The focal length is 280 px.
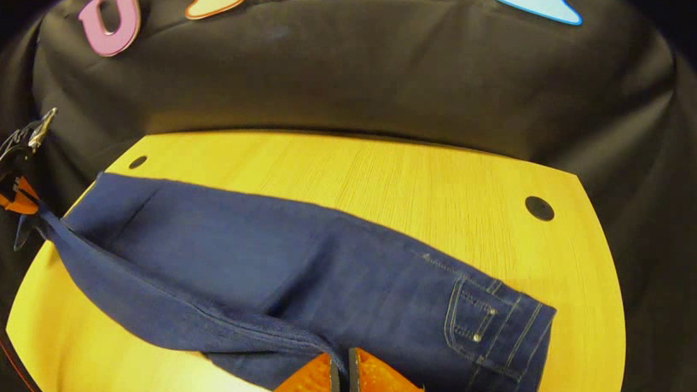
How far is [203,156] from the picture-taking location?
0.488m

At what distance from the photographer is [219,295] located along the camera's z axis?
0.762 ft

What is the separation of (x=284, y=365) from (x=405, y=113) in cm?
42.3

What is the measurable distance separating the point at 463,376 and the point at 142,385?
324 millimetres

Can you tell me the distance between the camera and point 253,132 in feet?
1.749

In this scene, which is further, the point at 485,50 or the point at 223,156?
the point at 223,156

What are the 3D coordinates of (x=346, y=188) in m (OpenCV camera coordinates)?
(-0.002, -0.013, 0.401)

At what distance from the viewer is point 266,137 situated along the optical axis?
0.516 m

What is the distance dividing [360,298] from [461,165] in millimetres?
321

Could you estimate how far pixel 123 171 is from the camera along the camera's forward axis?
0.482 metres

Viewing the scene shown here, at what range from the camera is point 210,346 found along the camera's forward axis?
7.10 inches

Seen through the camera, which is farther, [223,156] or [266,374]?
[223,156]

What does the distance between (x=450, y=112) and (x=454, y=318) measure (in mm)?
347

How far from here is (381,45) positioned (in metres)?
0.346

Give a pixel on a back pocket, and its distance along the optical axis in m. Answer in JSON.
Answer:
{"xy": [479, 318], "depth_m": 0.210}

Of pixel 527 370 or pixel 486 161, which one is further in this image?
pixel 486 161

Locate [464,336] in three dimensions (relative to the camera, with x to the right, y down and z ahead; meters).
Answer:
(0.107, 0.137, 0.199)

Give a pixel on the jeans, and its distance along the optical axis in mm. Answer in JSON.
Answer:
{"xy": [309, 266], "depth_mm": 259}

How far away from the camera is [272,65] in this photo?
15.54 inches

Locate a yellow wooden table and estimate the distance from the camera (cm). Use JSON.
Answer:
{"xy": [393, 180], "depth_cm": 41.4}
